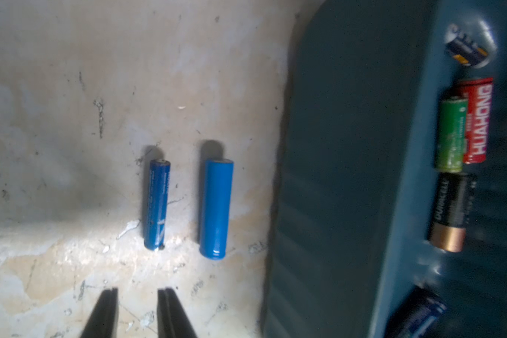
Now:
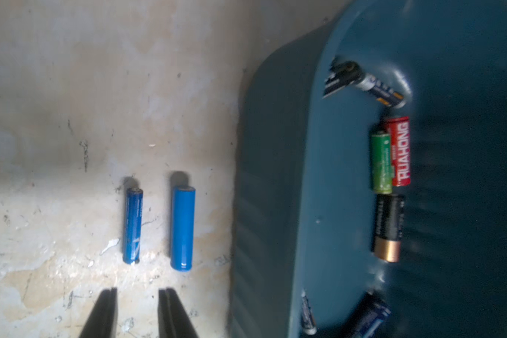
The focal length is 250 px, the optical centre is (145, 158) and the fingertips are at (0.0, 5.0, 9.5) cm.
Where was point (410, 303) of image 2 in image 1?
[469, 298]
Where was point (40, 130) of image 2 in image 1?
[45, 84]
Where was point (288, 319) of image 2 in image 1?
[369, 324]
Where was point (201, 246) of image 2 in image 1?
[234, 230]
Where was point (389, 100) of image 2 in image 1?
[469, 57]
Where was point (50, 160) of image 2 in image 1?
[58, 123]
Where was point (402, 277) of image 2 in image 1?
[463, 269]
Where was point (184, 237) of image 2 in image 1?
[218, 220]
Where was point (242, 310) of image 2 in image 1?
[283, 304]
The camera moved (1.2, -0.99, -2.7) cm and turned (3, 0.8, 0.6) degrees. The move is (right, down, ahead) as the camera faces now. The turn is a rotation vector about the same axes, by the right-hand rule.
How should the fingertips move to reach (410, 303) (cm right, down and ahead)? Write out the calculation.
Same point in image 1: (469, 298)
Lens distortion: small
Without the rotation = (469, 298) rotated by (-3, -0.8, -0.6) degrees = (471, 309)
Parallax in x = 471 − 410 = 61 px
Pixels from centre = 471 − 145 = 326 px
Depth = (focal length × move right − pixels from centre × move ahead) / parallax = (250 × 1.2 − 326 × (-2.7)) / 61 = (300 − (-880.2)) / 61 = 1180.2 / 61 = 19.3 cm
Right of the camera ≈ 20.5 cm
Down from the camera ≈ 10.5 cm
Offset = (right, down, depth) − fingertips = (20.5, 10.5, 19.3) − (0.0, 5.0, 9.5) = (20.5, 5.5, 9.8) cm
Between the fingers? no
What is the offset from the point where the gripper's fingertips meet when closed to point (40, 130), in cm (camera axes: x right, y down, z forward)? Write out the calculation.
Same point in image 1: (45, 84)
Lens distortion: small
Without the rotation = (45, 84) rotated by (-3, -0.8, -0.6) degrees = (42, 99)
Parallax in y = 99 − 130 = -31 px
Pixels from centre = 99 − 158 = -59 px
Depth = (focal length × move down − pixels from centre × move ahead) / parallax = (250 × (-0.99) − (-59) × (-2.7)) / (-31) = (-247.5 − 159.3) / (-31) = -406.8 / (-31) = 13.1 cm
Right of the camera ≈ -5.5 cm
Down from the camera ≈ -1.3 cm
Offset = (right, down, depth) − fingertips = (-5.5, -1.3, 13.1) − (0.0, 5.0, 9.5) = (-5.5, -6.3, 3.6) cm
Between the fingers? no
